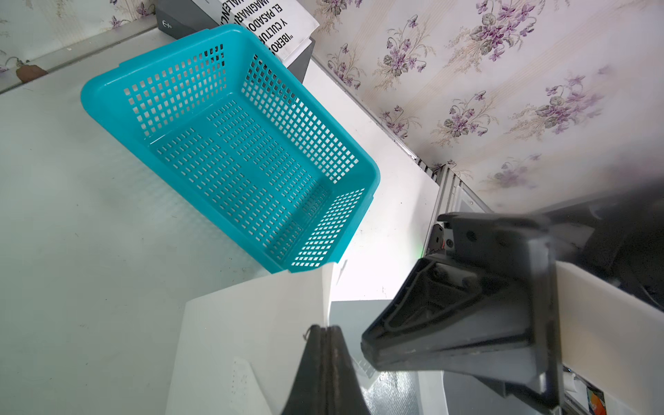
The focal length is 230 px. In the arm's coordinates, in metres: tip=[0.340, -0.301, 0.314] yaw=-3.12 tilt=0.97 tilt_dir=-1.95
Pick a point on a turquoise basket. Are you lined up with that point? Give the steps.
Turquoise basket: pixel (204, 105)
Where the gripper would land if lowered vertically: (300, 331)
Error right in the picture: about -0.087 m
Error up in the picture: about 0.323 m
Picture right, in the arm's axes = (cos(yaw), sin(yaw)) = (cos(-3.12), sin(-3.12)) = (-1.000, -0.022)
Picture up, in the arm's axes = (-sin(yaw), cos(yaw)) = (0.022, -1.000)
Move = error right * picture right + error up * picture up = -0.087 * (-1.000, -0.022) + 0.323 * (0.022, -1.000) = (0.094, -0.321) m
Target = tip + move = (0.340, -0.301) + (0.094, -0.321) = (0.434, -0.622) m
Distance to move = sqrt(0.094^2 + (-0.321)^2) = 0.334 m
Lined up (within 0.02 m)? 0.334 >= 0.02, so no
